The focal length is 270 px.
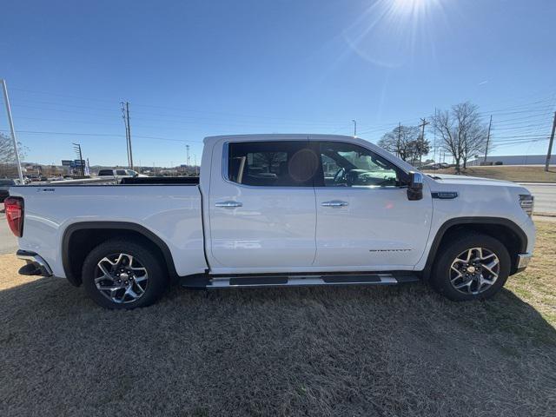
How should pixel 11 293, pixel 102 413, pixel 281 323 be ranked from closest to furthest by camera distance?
pixel 102 413
pixel 281 323
pixel 11 293

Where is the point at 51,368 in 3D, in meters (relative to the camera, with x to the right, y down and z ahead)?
(-1.80, 1.27, 2.18)

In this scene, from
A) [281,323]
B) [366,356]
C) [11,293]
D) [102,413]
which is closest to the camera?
[102,413]

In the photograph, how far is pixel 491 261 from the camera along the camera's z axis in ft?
9.89

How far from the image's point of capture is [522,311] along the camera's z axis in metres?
2.87

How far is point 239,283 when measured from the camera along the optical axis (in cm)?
282

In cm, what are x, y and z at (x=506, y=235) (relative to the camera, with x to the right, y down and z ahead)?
(260, 31, 312)

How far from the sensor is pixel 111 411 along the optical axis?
1809 millimetres

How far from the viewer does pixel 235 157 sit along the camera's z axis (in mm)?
2896

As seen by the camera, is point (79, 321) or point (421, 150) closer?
point (79, 321)

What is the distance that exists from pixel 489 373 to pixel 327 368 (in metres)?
1.23

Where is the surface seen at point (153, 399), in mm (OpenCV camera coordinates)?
(-861, 1317, 1899)

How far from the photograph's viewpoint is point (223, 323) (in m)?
2.72

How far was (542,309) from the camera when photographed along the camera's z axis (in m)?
2.90

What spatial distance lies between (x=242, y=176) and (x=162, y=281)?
142cm

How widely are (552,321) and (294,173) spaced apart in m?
2.92

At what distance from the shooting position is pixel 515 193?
2.94m

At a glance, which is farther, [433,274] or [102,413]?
[433,274]

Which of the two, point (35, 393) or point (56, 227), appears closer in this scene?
point (35, 393)

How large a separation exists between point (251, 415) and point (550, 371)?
7.52 ft

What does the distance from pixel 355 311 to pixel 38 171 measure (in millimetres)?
78352

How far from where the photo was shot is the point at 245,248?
281 cm

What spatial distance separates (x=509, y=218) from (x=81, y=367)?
423 centimetres
